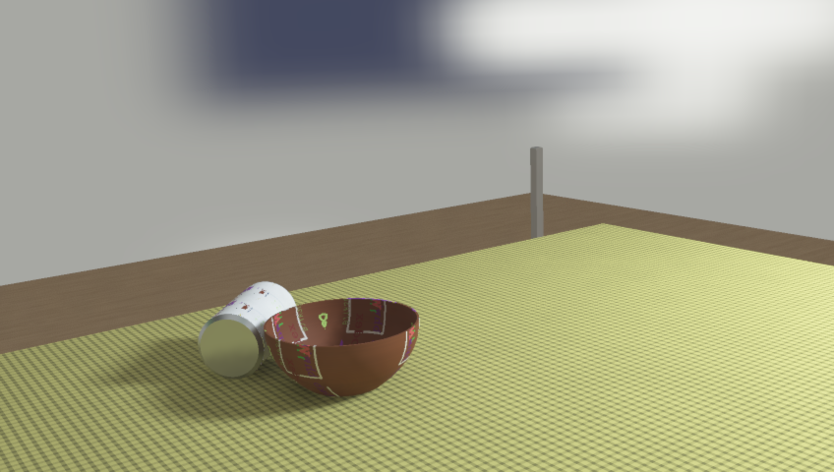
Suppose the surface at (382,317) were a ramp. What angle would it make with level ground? approx. 75°
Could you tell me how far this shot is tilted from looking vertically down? approx. 78°
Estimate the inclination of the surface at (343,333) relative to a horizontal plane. approx. 58°
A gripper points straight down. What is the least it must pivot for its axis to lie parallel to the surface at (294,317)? approx. 8°
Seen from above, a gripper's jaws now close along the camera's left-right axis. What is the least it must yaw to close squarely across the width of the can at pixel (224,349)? approx. 9°
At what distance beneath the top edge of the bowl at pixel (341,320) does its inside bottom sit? approx. 54 mm
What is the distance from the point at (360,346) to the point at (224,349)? approx. 161 mm
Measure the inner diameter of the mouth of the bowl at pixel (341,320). approx. 140 mm
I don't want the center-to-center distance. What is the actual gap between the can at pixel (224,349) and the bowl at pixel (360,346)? approx. 9 mm
